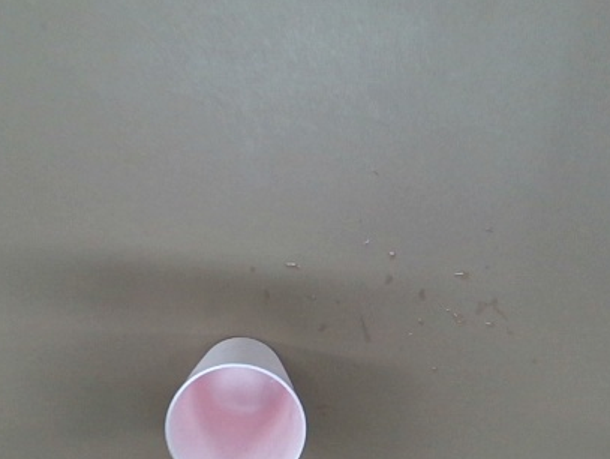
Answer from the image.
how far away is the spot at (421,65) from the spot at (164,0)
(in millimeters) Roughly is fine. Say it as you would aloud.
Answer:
one hundred fifty-nine millimetres
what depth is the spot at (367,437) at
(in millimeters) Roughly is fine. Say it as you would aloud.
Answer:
three hundred ninety-eight millimetres
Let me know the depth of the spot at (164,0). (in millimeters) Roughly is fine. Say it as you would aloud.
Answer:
three hundred fifty millimetres
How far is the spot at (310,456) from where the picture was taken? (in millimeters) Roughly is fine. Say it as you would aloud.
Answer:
three hundred ninety-seven millimetres
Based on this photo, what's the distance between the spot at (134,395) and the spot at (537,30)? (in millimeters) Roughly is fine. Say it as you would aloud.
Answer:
three hundred forty-three millimetres
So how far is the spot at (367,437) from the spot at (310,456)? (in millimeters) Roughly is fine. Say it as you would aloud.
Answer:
forty-two millimetres
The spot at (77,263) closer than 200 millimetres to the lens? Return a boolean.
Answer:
false
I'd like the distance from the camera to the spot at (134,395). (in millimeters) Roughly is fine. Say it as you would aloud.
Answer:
three hundred eighty-one millimetres
